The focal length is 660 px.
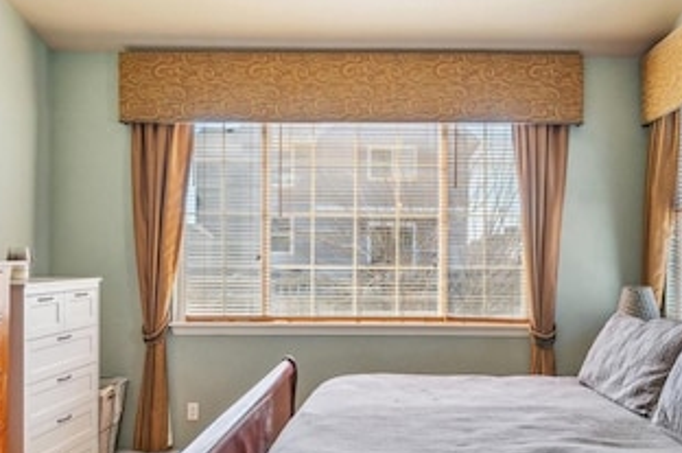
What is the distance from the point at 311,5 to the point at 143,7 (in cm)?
99

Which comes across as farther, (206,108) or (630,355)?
(206,108)

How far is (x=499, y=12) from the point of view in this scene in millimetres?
3775

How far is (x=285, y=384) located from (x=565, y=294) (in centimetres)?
201

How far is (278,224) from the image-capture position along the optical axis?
4388 millimetres

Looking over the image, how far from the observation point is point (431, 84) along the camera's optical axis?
412 centimetres

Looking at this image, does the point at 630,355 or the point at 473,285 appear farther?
the point at 473,285

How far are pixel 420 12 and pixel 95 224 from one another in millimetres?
2458

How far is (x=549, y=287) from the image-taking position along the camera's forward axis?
13.0 feet

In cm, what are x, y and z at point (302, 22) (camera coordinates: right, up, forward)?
(-21, 122, 404)

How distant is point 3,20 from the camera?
4.06 meters

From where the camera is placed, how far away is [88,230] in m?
4.47

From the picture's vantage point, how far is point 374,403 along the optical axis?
101 inches

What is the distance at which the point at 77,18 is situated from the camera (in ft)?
13.8

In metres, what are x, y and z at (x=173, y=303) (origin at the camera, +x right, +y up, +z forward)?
(-1.06, -0.50, 4.40)

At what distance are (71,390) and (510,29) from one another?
3225 mm

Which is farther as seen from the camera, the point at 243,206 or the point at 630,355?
the point at 243,206

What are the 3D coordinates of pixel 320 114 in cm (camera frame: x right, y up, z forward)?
(-11, 70, 422)

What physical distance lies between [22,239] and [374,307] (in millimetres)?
2173

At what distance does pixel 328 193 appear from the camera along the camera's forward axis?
435 centimetres

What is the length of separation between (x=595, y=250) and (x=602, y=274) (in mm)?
159
